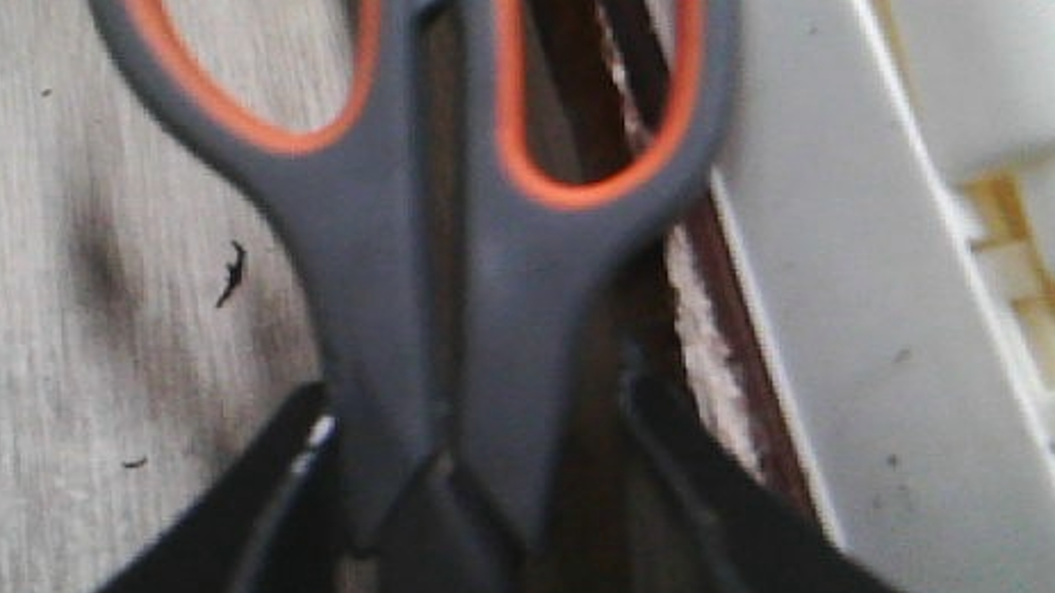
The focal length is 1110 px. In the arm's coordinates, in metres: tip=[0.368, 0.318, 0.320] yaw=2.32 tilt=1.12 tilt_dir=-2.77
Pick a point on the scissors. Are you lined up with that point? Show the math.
Scissors: pixel (381, 464)
Spot straight below the gripper: (505, 459)
Offset right in the image ≈ -0.016 m
Offset up in the image ≈ -0.004 m
Image right, in the arm's axes = (cos(yaw), sin(yaw)) = (cos(2.32), sin(2.32)) = (-0.681, 0.732)
Image up, in the arm's axes = (-sin(yaw), cos(yaw)) = (-0.732, -0.681)
Move = offset right × image right + offset up × image up = -0.016 × (-0.681, 0.732) + (-0.004) × (-0.732, -0.681) = (0.014, -0.009) m
Target = tip + move = (0.368, 0.318) + (0.014, -0.009) = (0.382, 0.309) m
Length of the move = √(0.014² + (-0.009)²) = 0.017 m
Lined up (within 0.02 m)? 0.017 < 0.02, so yes
